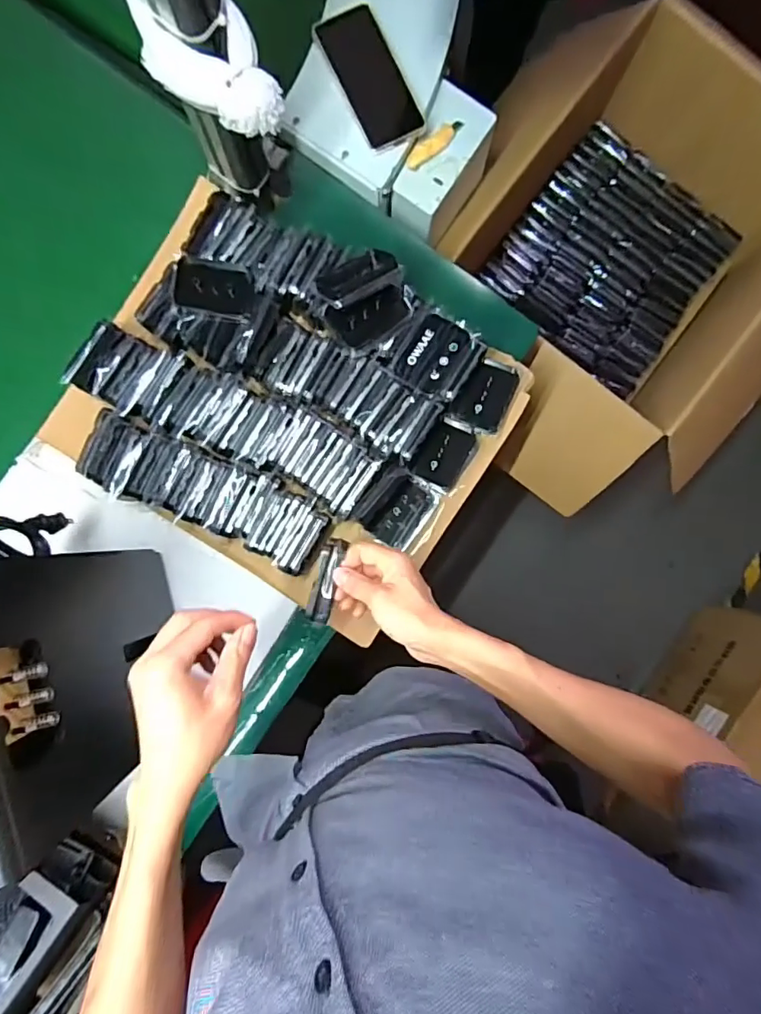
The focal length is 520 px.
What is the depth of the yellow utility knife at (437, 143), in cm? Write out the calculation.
Opposite edges: (405, 164), (462, 123)
True size parallel to the image plane ≈ 9.0 cm
Apparent size = sqrt((462 - 405)^2 + (164 - 123)^2) = 70 px
Depth = focal length * true size / apparent size = 520 * 9.0 / 70 = 66.9 cm
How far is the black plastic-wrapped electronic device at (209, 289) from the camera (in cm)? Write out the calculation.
Opposite edges: (174, 282), (256, 296)
True size parallel to the image plane ≈ 9.6 cm
Apparent size = sqrt((256 - 174)^2 + (296 - 282)^2) = 83 px
Depth = focal length * true size / apparent size = 520 * 9.6 / 83 = 60.1 cm
